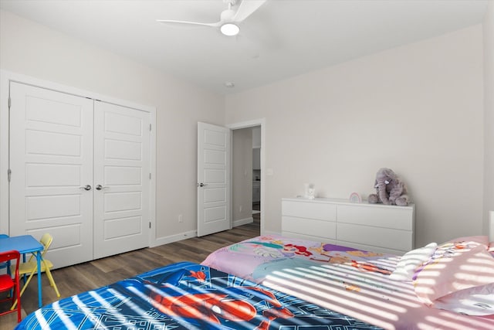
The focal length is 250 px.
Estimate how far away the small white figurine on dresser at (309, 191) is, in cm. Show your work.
Opposite edges: (310, 183), (310, 199)
True size: about 24.5 cm
Size in the image = 199 - 183 = 16 px
Depth = focal length * true size / size in the image = 250 * 24.5 / 16 = 382.8 cm
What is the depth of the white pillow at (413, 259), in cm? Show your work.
Opposite edges: (432, 242), (398, 280)
True size: about 31.2 cm
Size in the image = sqrt((432 - 398)^2 + (280 - 242)^2) = 51 px
Depth = focal length * true size / size in the image = 250 * 31.2 / 51 = 152.9 cm
